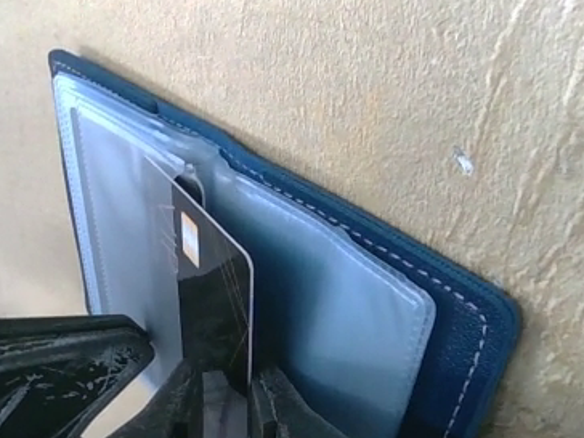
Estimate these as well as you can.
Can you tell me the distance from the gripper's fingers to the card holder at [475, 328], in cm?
6.6

